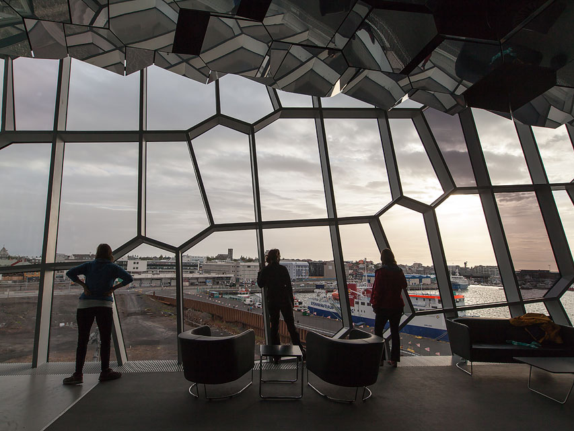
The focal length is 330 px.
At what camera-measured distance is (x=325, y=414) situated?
299 centimetres

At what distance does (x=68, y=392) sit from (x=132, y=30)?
12.2ft

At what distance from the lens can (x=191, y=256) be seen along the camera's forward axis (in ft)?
16.7

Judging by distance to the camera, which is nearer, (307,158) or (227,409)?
(227,409)

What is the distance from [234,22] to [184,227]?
10.0ft

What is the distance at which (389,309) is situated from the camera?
14.9ft

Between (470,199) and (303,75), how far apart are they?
410cm

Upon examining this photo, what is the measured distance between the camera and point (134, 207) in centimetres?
509

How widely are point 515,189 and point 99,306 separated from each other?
7065 mm

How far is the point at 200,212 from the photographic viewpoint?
528 centimetres

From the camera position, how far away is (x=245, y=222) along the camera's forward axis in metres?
5.31

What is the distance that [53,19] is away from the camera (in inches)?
117

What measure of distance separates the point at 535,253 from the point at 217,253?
5770 millimetres

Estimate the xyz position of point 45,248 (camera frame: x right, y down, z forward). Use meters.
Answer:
(-3.44, 0.46, 4.55)

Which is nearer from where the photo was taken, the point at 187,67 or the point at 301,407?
the point at 301,407

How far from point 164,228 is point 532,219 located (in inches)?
261

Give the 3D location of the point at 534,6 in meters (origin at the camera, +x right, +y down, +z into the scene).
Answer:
(2.10, -1.78, 2.89)

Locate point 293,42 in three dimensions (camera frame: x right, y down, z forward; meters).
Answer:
(0.06, -1.80, 3.45)

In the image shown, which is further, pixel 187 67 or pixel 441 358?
pixel 441 358

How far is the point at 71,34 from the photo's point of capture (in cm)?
330

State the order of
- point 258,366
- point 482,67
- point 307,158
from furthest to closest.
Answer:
point 307,158 > point 258,366 > point 482,67

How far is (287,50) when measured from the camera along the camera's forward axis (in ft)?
11.8

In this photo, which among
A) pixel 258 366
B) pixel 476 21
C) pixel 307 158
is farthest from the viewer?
pixel 307 158
